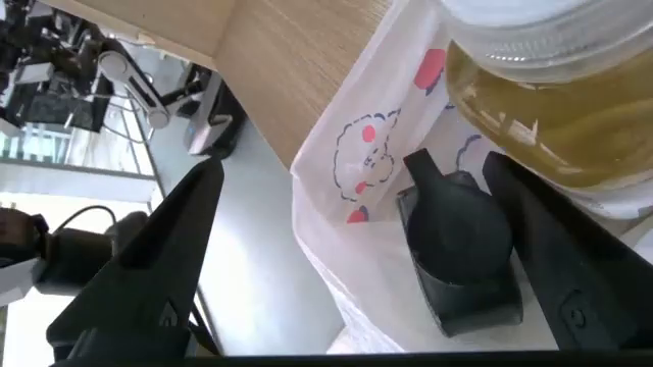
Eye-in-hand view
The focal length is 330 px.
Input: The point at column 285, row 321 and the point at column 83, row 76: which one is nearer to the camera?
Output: point at column 83, row 76
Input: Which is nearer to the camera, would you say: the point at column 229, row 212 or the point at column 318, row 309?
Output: point at column 318, row 309
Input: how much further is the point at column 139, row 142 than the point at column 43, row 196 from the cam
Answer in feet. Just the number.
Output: 1.9
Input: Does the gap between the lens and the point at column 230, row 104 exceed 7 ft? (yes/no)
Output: no
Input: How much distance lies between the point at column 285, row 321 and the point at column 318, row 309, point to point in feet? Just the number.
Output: 0.6
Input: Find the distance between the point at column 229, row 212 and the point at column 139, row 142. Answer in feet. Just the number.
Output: 4.8
